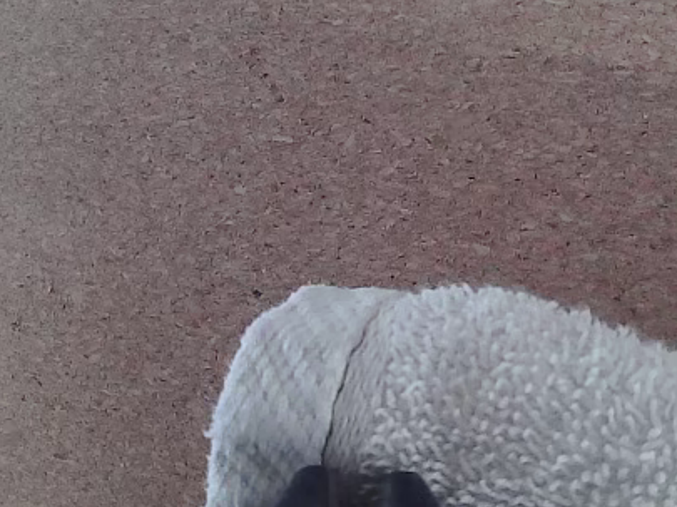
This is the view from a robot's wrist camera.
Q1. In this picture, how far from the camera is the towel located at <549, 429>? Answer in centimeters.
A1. About 10.0 cm from the camera.

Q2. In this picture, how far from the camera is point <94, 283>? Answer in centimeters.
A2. About 17.0 cm from the camera.

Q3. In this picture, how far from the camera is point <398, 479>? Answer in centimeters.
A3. About 8.8 cm from the camera.

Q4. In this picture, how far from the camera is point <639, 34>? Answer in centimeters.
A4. About 14.2 cm from the camera.

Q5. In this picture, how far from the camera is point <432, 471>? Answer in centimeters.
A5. About 9.9 cm from the camera.

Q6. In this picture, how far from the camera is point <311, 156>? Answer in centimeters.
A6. About 15.9 cm from the camera.

